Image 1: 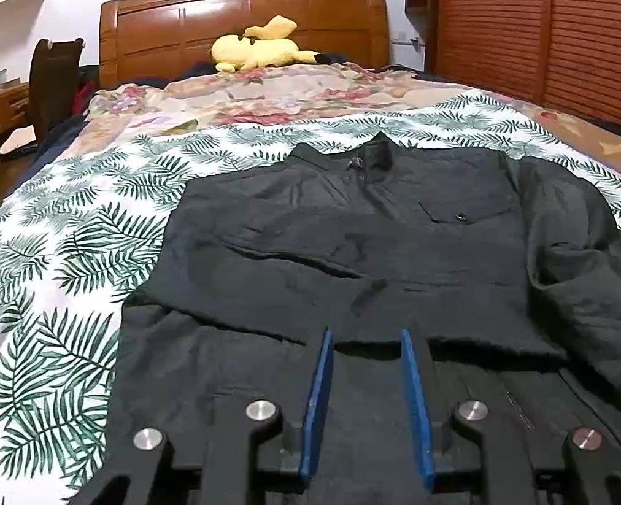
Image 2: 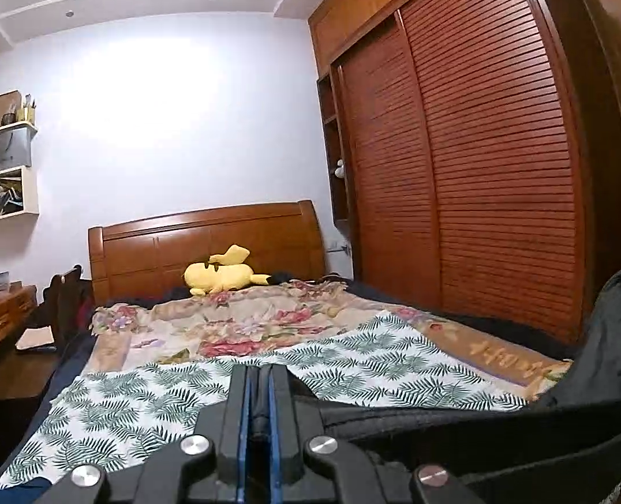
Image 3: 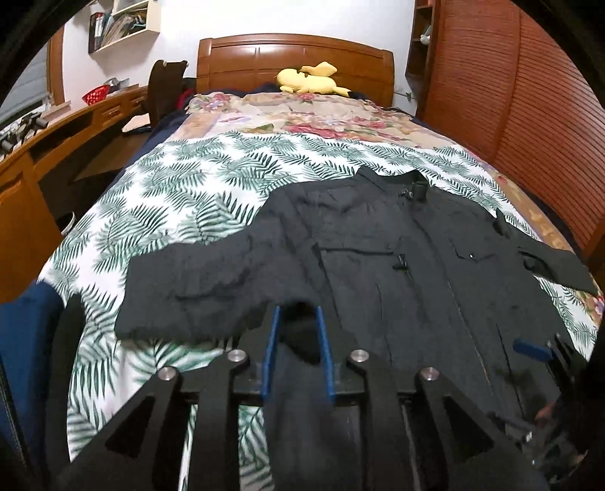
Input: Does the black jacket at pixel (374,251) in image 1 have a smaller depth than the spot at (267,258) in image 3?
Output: nope
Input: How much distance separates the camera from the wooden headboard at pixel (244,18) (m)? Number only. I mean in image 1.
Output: 1.505
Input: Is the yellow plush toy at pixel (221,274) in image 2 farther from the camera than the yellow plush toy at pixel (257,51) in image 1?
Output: yep
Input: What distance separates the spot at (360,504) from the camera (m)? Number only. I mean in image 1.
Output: 0.149
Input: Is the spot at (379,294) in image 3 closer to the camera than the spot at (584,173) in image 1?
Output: yep
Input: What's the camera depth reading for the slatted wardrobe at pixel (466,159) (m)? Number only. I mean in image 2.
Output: 1.204
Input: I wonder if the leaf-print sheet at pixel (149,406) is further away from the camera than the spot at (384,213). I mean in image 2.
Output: nope
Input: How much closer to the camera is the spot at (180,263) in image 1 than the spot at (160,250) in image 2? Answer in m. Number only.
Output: 1.618
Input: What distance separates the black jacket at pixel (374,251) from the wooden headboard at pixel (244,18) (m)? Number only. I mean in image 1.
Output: 1.643
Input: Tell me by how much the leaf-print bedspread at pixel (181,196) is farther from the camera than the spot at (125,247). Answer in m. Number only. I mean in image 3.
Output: 0.094
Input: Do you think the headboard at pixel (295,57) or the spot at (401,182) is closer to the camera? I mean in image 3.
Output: spot at (401,182)
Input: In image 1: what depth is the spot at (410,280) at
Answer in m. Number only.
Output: 0.309
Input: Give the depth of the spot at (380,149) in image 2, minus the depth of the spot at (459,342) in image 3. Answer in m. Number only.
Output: 1.543
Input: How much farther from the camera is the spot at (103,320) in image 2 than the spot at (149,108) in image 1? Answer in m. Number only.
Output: 0.272
